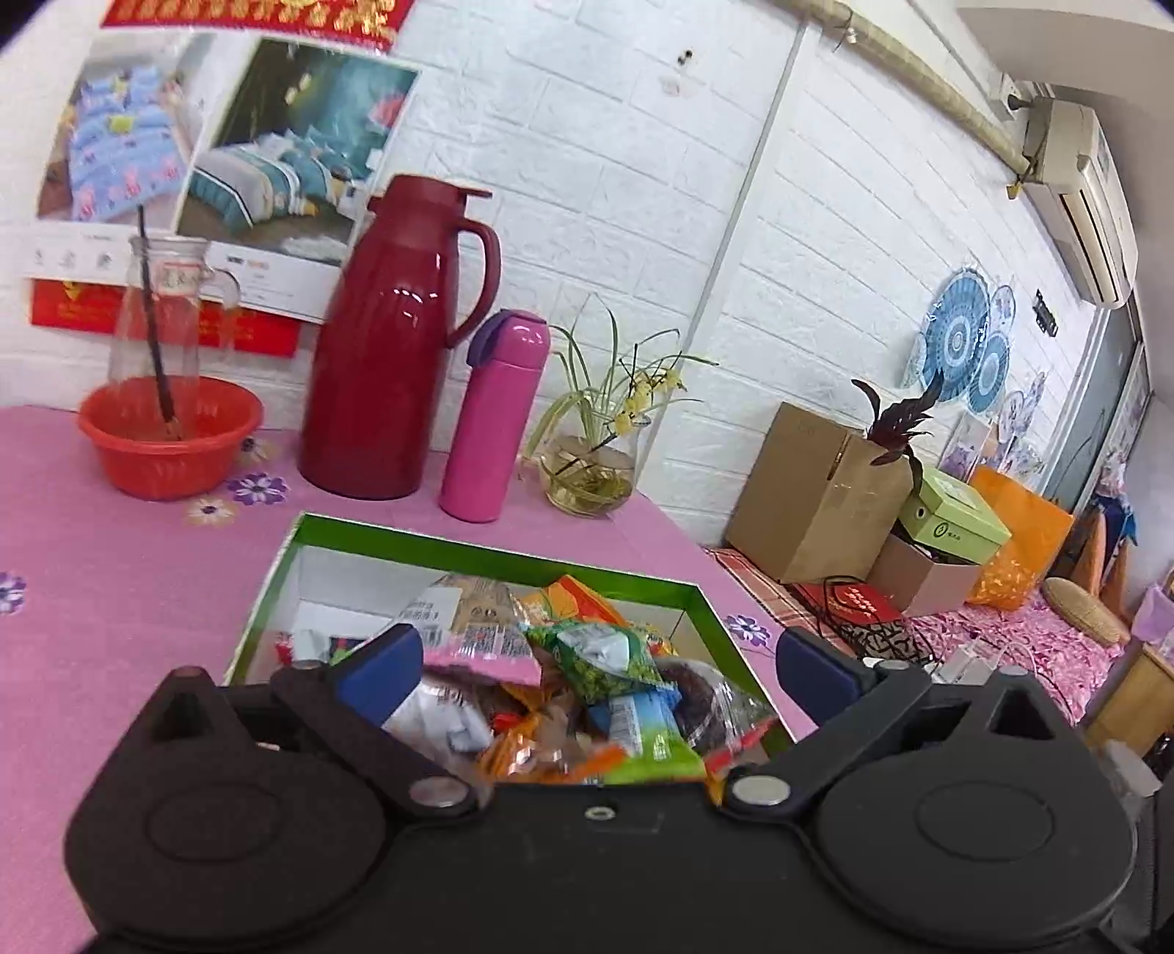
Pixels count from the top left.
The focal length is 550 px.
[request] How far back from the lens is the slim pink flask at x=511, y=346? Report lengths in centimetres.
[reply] 44.7 centimetres.
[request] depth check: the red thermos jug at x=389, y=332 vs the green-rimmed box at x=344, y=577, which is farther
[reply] That would be the red thermos jug.
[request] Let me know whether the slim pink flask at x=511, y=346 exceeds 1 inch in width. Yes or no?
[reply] yes
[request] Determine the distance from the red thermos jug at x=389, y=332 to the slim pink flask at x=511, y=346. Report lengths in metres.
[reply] About 0.111 metres, straight-line.
